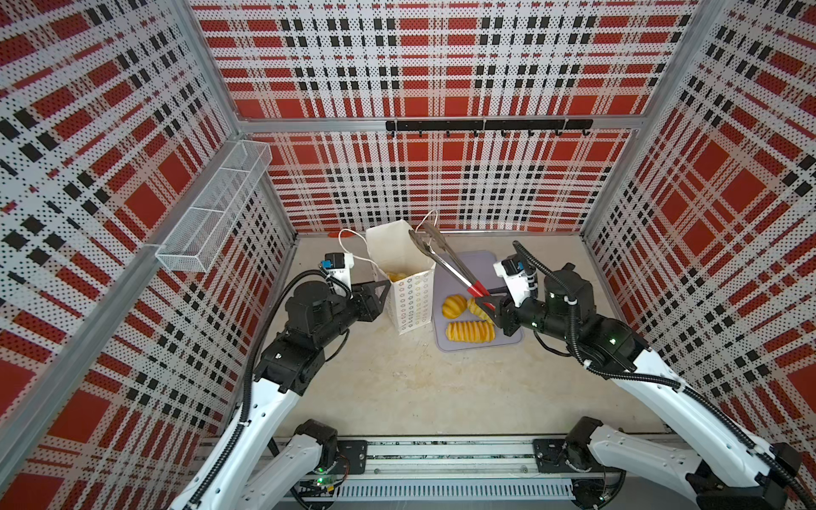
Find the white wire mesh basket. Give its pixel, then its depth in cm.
(193, 245), 69.4 cm
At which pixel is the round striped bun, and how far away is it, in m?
(454, 305), 0.980 m
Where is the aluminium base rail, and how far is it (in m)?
(411, 468), 0.741 m
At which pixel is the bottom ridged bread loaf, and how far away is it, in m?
(459, 332), 0.919 m
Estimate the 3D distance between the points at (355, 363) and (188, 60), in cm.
87.5
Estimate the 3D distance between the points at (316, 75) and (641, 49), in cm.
83.5
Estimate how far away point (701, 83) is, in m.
0.756
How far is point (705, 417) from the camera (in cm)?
41.1
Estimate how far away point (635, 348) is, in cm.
46.5
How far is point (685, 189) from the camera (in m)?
0.802
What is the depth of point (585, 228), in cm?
122.9
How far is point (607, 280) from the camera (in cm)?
114.3
